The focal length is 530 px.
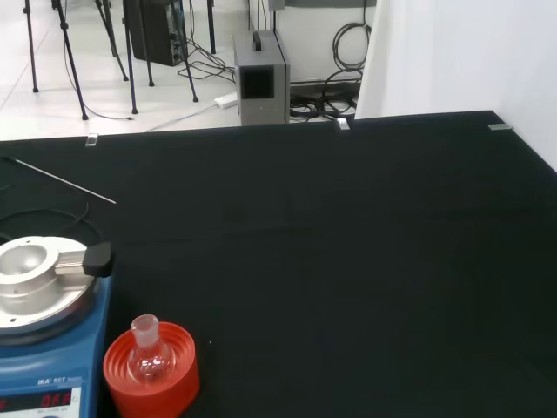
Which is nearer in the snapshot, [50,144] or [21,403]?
[21,403]

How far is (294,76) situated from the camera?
264.4cm

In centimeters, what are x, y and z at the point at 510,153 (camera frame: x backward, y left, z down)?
(-99.8, -42.7, -10.5)

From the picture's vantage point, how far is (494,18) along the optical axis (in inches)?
44.33

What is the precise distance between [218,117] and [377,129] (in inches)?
64.30

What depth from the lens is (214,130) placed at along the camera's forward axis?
3.484ft

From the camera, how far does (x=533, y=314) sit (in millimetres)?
676

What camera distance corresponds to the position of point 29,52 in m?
3.205

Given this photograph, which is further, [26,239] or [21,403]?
[26,239]

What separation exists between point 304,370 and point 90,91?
2559mm

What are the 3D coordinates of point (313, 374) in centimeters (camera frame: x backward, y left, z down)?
(-60.2, -3.7, 18.5)

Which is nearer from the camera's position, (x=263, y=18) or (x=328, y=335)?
(x=328, y=335)

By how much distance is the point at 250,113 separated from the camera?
7.617 feet

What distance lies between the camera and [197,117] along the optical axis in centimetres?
260.8

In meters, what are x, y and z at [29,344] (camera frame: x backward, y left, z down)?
(-0.554, 0.260, 0.139)

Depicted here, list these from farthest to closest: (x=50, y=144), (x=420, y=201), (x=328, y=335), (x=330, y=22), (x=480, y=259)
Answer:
(x=330, y=22) → (x=50, y=144) → (x=420, y=201) → (x=480, y=259) → (x=328, y=335)

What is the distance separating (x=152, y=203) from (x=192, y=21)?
2849mm

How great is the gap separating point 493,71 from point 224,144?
59.9 centimetres

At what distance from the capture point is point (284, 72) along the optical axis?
87.76 inches

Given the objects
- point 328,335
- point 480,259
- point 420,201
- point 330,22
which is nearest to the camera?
point 328,335

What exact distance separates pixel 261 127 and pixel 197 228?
0.339 m

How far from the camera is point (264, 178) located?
3.035 ft

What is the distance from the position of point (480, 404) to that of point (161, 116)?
2281 mm
